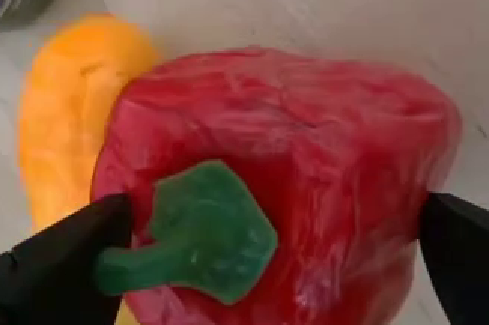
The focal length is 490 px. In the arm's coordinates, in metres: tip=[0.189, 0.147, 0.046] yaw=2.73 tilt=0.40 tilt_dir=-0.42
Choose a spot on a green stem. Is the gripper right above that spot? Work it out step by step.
Green stem: pixel (218, 233)
Where the gripper would land: (272, 208)
Error right in the image ≈ -0.003 m
Error up in the image ≈ 0.006 m, ignoring height (the point only appears below the landing spot because of the viewpoint)
Image right, in the arm's axes = (cos(yaw), sin(yaw)) = (cos(2.73), sin(2.73)) = (-0.916, 0.400)
Image up, in the arm's axes = (-sin(yaw), cos(yaw)) = (-0.400, -0.916)
Move = error right · image right + error up · image up = -0.003 · (-0.916, 0.400) + 0.006 · (-0.400, -0.916) = (0.000, -0.007) m
Goal = tip + move = (0.189, 0.147) + (0.000, -0.007) = (0.189, 0.140) m
Distance to move = √(0.000² + (-0.007)²) = 0.007 m
Lined up (within 0.02 m)? 0.007 < 0.02, so yes
